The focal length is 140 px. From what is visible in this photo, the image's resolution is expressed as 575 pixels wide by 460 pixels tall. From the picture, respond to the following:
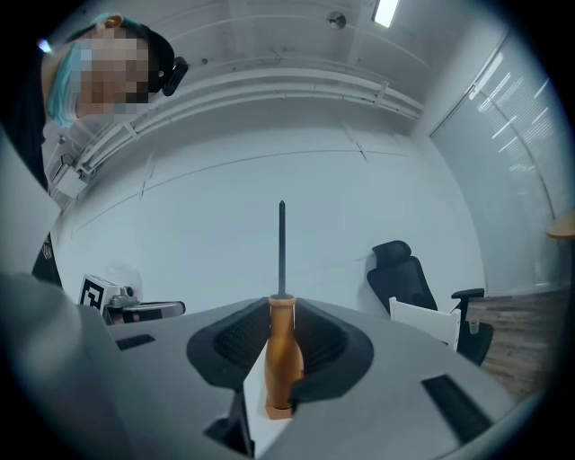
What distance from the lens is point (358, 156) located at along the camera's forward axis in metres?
1.250

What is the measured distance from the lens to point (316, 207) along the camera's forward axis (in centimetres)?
106.6

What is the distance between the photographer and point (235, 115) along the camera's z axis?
4.641 ft

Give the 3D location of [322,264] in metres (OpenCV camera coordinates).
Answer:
(0.261, 0.246, 0.942)

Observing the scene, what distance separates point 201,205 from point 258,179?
1.765 feet

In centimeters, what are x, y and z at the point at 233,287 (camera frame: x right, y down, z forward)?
(-37.2, 40.0, 88.1)

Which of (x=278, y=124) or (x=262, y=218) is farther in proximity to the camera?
(x=278, y=124)

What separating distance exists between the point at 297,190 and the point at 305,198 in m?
0.093

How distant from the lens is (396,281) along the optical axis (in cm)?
77.0

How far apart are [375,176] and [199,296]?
191.6 centimetres

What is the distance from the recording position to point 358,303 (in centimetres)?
86.2

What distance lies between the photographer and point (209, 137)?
128.7 cm

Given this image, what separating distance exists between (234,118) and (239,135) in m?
0.425

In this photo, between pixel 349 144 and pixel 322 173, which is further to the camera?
pixel 349 144

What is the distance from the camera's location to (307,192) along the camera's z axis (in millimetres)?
1100

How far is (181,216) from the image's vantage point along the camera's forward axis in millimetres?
1007

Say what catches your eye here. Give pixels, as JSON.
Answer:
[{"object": "dark shaft", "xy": [281, 243]}, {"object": "orange handle", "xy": [281, 355]}]
